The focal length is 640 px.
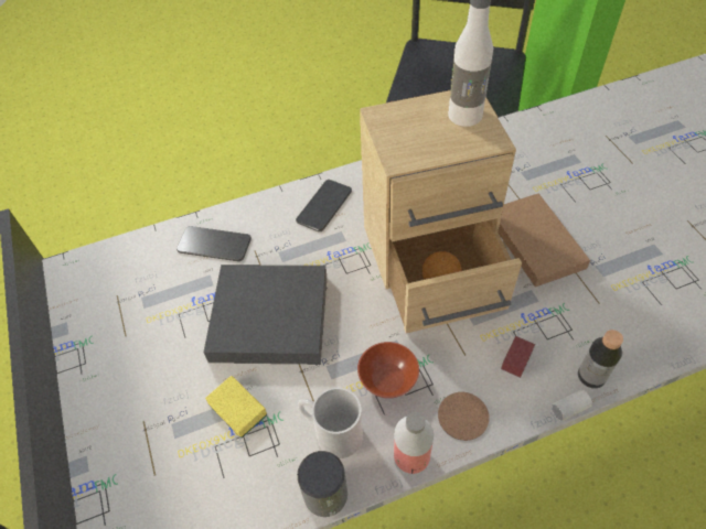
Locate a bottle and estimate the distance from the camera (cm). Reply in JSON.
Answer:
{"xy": [471, 67], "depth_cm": 101.3}

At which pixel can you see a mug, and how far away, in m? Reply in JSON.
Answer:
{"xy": [335, 418], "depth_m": 1.140}

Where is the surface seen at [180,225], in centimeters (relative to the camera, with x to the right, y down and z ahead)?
(-39.0, -8.8, 143.4)

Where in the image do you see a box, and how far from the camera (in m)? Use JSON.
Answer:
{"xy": [539, 240], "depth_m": 1.330}

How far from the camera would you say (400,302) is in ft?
4.014

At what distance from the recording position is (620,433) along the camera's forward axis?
1901 mm

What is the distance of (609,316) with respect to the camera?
1249 millimetres

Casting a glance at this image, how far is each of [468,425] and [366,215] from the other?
1.567 feet

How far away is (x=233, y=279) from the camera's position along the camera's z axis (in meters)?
1.284

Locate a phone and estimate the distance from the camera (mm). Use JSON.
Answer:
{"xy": [214, 244], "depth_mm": 1387}

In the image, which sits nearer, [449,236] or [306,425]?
[306,425]

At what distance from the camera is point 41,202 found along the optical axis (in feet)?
8.404

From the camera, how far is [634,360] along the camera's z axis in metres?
1.190

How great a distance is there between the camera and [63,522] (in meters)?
0.998

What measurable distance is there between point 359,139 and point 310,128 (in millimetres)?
225

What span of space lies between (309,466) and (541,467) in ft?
3.605

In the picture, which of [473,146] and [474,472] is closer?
[473,146]

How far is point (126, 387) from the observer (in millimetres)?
1197

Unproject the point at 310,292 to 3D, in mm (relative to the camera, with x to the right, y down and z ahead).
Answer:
(-84, 56, 1258)

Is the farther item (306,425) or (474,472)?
(474,472)

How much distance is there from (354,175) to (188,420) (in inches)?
26.72
